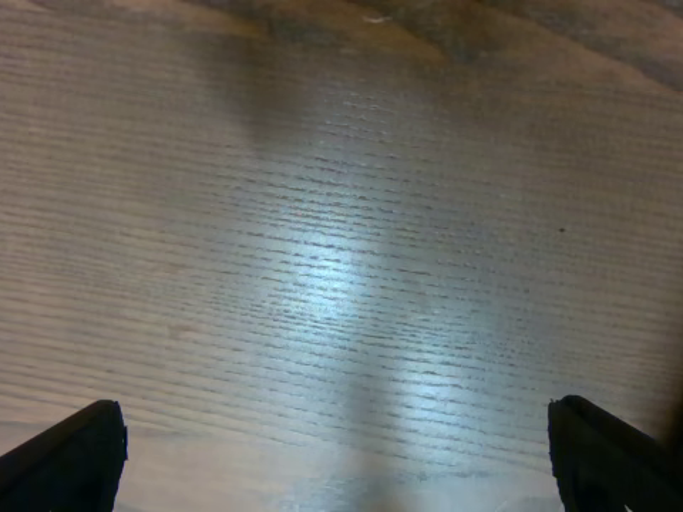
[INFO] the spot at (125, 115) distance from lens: 16.9 cm
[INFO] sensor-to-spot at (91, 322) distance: 20.6 cm
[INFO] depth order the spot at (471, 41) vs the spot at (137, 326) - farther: The spot at (137, 326)
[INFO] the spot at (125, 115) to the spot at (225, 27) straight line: 4.9 cm
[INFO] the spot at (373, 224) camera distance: 17.9 cm
